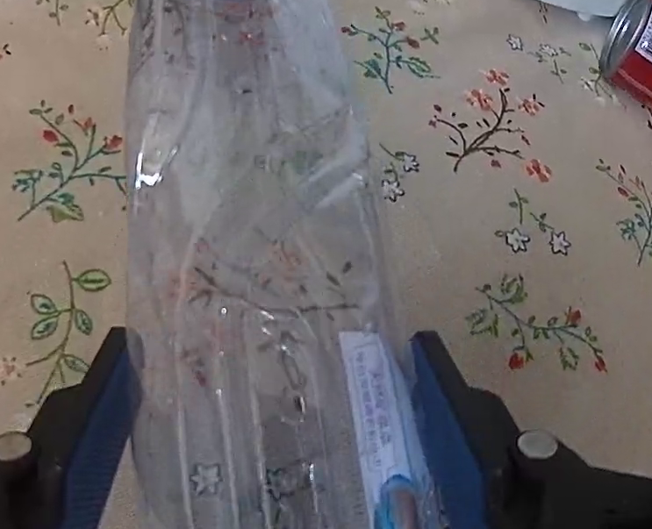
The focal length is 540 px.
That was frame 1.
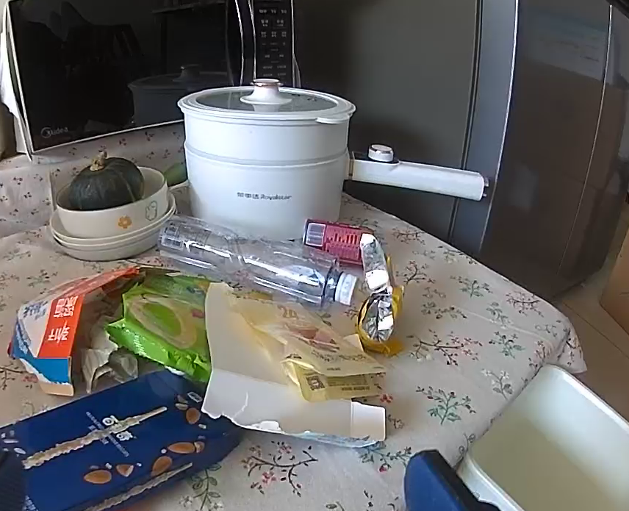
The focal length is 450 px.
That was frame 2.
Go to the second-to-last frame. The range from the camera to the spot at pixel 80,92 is 165mm.
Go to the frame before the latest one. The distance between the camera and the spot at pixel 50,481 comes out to 67mm.
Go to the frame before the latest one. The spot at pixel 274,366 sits 101mm from the camera.
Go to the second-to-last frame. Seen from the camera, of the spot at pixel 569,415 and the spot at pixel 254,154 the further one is the spot at pixel 569,415.
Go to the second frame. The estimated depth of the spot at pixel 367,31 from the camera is 803mm.
